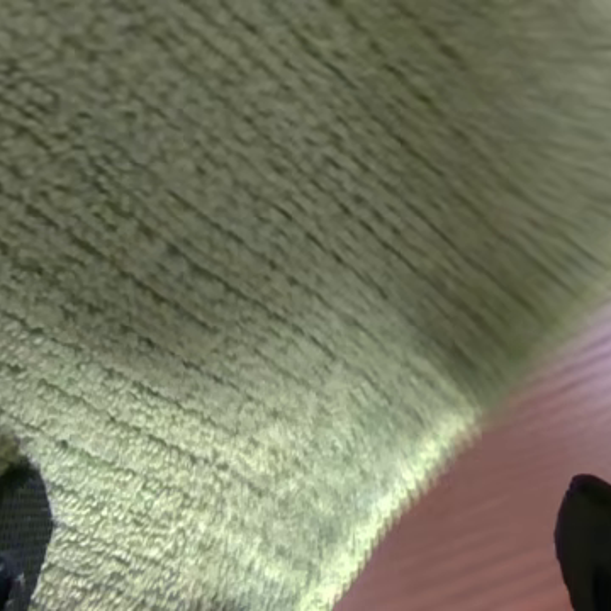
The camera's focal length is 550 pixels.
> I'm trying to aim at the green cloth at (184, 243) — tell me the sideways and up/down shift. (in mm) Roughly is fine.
17 millimetres left, 42 millimetres up
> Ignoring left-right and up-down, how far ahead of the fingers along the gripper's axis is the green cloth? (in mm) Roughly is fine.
About 15 millimetres
